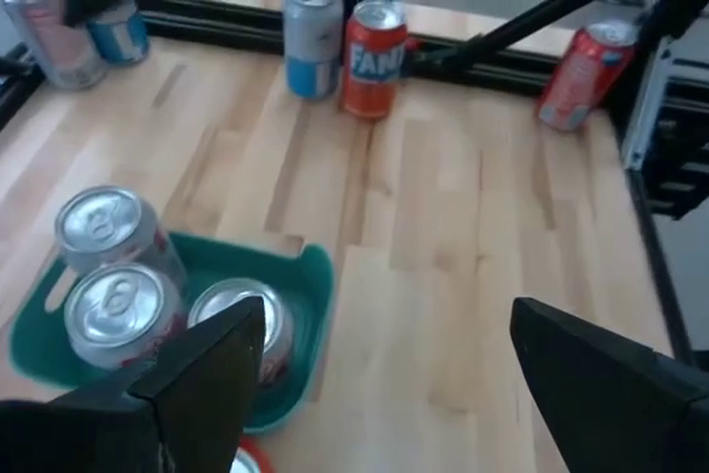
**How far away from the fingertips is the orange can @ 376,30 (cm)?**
39.1

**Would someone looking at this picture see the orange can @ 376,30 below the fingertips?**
no

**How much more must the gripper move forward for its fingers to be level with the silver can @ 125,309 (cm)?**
12.1

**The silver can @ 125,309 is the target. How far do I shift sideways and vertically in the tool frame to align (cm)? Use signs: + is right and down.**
[-14.2, 6.6]

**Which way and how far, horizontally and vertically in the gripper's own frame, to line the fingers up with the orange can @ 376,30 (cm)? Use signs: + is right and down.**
[1.3, -10.9]

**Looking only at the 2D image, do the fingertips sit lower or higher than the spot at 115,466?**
higher

